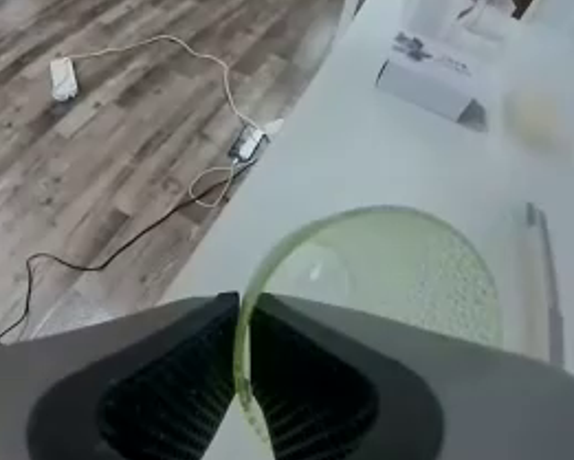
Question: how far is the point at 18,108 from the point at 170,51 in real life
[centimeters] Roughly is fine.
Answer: about 70 centimeters

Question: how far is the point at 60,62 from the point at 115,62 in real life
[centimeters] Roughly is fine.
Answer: about 24 centimeters

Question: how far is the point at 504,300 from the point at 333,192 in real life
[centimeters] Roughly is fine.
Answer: about 15 centimeters

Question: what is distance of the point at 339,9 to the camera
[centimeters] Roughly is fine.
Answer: about 158 centimeters

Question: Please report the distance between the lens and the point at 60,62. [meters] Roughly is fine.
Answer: about 1.07 meters

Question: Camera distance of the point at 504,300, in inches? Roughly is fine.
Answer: about 9 inches

